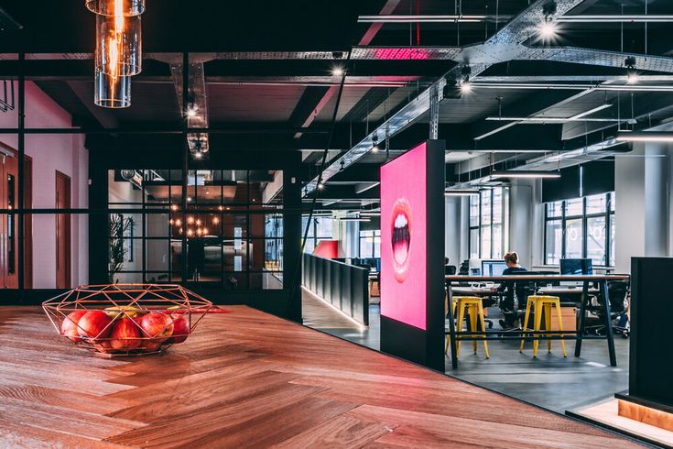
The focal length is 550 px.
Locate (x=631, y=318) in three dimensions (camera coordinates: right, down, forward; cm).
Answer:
(196, 62, 365)

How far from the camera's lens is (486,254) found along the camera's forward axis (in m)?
17.8

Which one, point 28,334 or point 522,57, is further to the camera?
point 522,57

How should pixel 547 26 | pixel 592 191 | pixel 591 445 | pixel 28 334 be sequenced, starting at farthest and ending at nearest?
1. pixel 592 191
2. pixel 547 26
3. pixel 28 334
4. pixel 591 445

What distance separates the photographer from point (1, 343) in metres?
1.36

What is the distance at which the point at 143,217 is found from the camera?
9.38 meters

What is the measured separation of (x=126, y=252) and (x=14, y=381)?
9560 millimetres

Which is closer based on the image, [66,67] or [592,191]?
[66,67]

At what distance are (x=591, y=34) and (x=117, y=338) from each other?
6.36m

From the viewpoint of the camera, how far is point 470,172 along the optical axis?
14.3m

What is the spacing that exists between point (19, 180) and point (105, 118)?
6.61 metres

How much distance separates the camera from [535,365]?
6.41 m

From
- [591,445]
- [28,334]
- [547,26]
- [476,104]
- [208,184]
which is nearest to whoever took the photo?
[591,445]

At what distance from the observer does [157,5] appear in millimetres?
2279

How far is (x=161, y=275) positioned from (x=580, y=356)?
23.0 feet

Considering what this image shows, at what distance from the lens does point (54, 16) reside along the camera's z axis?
2.39 meters

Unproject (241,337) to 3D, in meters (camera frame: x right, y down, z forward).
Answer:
(-0.27, 0.31, 1.53)

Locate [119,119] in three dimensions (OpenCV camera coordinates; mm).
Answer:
(-3666, -1771, 9289)

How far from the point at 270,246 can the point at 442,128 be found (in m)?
3.97

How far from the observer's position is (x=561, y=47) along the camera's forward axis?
4.78 m

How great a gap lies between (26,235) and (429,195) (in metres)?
5.26

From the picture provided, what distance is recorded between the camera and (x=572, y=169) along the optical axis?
13.4 meters

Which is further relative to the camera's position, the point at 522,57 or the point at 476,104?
the point at 476,104
